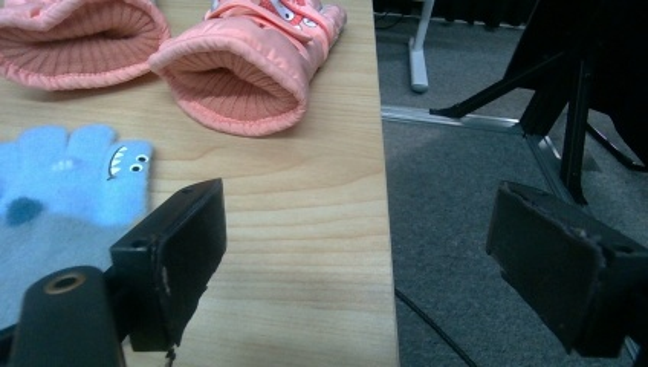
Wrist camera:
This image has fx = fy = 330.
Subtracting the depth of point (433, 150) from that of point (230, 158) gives -96 centimetres.
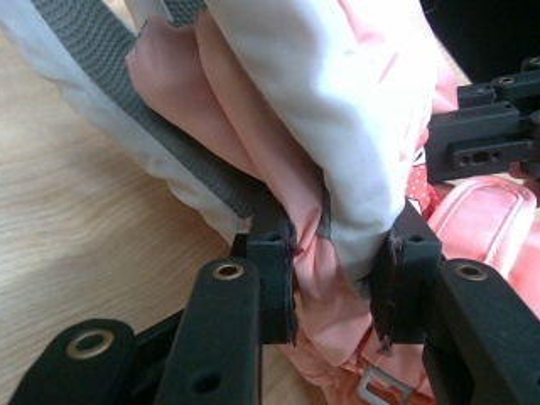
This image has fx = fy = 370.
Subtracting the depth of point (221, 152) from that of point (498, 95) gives 2 centimetres.
